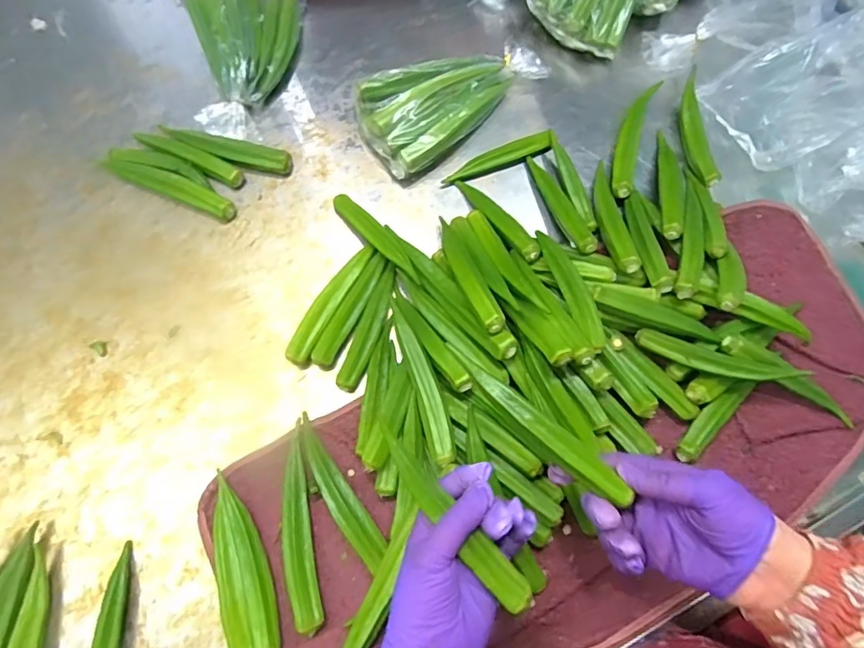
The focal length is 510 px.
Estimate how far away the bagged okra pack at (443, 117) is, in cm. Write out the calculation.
Edges: (355, 89), (508, 89)
Actual size: about 17.0 cm
Size in pixels = 508 - 355 = 153 px
Depth = focal length * actual size / size in pixels = 510 * 17.0 / 153 = 56.7 cm
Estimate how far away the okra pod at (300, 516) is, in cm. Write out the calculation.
Edges: (290, 441), (315, 633)
Actual size: about 16.3 cm
Size in pixels = sqrt((315 - 290)^2 + (633 - 441)^2) = 194 px
Depth = focal length * actual size / size in pixels = 510 * 16.3 / 194 = 42.9 cm
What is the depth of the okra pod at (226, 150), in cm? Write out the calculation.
Edges: (164, 132), (292, 164)
Actual size: about 14.2 cm
Size in pixels = sqrt((292 - 164)^2 + (164 - 132)^2) = 132 px
Depth = focal length * actual size / size in pixels = 510 * 14.2 / 132 = 54.9 cm
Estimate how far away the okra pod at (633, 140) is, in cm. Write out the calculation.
Edges: (652, 86), (621, 199)
Actual size: about 12.7 cm
Size in pixels = sqrt((652 - 621)^2 + (199 - 86)^2) = 117 px
Depth = focal length * actual size / size in pixels = 510 * 12.7 / 117 = 55.4 cm
